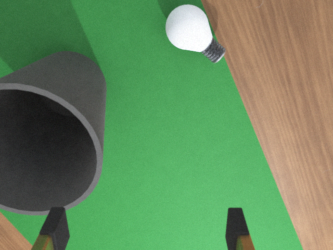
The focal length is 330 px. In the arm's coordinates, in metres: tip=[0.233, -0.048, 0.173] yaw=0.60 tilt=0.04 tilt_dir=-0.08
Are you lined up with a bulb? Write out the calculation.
Bulb: at (193, 32)
Going straight down, the gripper lands at: (152, 101)
Gap right in the image ≈ 0.029 m
Gap up in the image ≈ 0.062 m
Image right, in the arm's axes = (cos(yaw), sin(yaw)) = (cos(0.60), sin(0.60)) = (0.825, 0.565)
Image up, in the arm's axes = (-sin(yaw), cos(yaw)) = (-0.565, 0.825)
Move = gap right × image right + gap up × image up = 0.029 × (0.825, 0.565) + 0.062 × (-0.565, 0.825) = (-0.011, 0.068) m
Goal = tip + move = (0.233, -0.048) + (-0.011, 0.068) = (0.222, 0.020) m
Length of the move = √((-0.011)² + 0.068²) = 0.069 m
Lined up (within 0.02 m)? 0.069 ≥ 0.02, so no
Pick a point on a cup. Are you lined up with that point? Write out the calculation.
Cup: at (51, 133)
Going straight down, the gripper lands at: (152, 101)
Gap right in the image ≈ -0.075 m
Gap up in the image ≈ -0.013 m
Image right, in the arm's axes = (cos(yaw), sin(yaw)) = (cos(0.60), sin(0.60)) = (0.825, 0.565)
Image up, in the arm's axes = (-sin(yaw), cos(yaw)) = (-0.565, 0.825)
Move = gap right × image right + gap up × image up = -0.075 × (0.825, 0.565) + (-0.013) × (-0.565, 0.825) = (-0.055, -0.053) m
Goal = tip + move = (0.233, -0.048) + (-0.055, -0.053) = (0.178, -0.101) m
Length of the move = √((-0.055)² + (-0.053)²) = 0.076 m
Lined up (within 0.02 m)? 0.076 ≥ 0.02, so no
